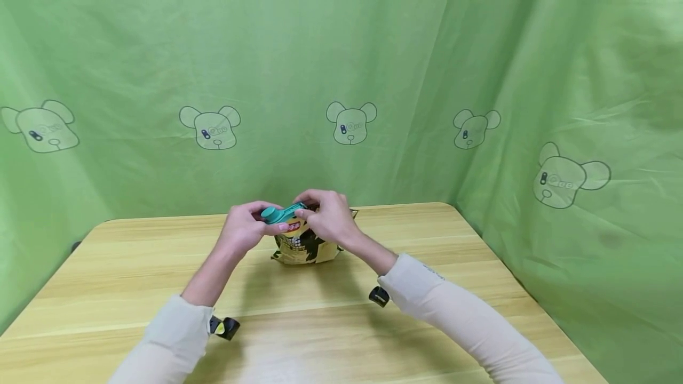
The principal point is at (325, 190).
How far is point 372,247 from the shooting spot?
0.36 metres

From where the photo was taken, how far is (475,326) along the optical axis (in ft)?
0.96

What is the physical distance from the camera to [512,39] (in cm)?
53.9

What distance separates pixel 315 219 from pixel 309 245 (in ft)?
0.46

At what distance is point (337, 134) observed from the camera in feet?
2.04

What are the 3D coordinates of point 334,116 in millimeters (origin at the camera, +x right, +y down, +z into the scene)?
(21, -190, 596)

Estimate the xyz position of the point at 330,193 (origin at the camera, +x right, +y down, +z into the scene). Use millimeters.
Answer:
(9, 6, 415)

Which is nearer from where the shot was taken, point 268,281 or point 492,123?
point 268,281

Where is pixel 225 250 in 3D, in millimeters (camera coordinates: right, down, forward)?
(-144, 96, 372)

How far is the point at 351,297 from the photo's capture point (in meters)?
0.52

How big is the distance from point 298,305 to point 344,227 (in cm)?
24.5

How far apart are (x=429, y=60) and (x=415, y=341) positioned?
0.61 m

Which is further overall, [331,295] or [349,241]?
[331,295]

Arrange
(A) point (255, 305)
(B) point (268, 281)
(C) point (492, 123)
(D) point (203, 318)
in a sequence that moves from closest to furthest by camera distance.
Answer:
(D) point (203, 318), (A) point (255, 305), (B) point (268, 281), (C) point (492, 123)

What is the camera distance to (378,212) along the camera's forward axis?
758mm

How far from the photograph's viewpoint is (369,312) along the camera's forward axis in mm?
498

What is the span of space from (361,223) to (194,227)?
43.2 centimetres

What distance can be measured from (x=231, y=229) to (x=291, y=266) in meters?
0.24

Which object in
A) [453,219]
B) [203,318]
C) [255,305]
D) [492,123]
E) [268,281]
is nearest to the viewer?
[203,318]

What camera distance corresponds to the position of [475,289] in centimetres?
55.8

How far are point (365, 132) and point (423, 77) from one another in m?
0.18

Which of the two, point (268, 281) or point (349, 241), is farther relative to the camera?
point (268, 281)

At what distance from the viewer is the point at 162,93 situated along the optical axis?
508 millimetres
